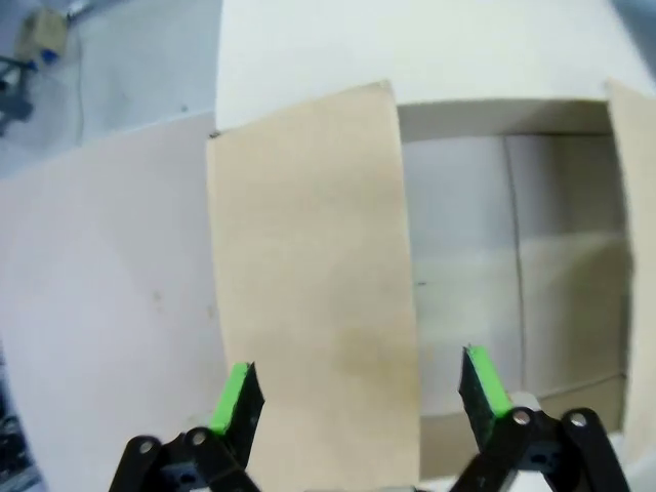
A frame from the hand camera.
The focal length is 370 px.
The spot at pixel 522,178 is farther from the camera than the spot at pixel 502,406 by 20.1 cm.
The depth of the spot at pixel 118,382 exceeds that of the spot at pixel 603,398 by 5.5 cm.
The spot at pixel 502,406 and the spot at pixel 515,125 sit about 25.1 cm from each other.
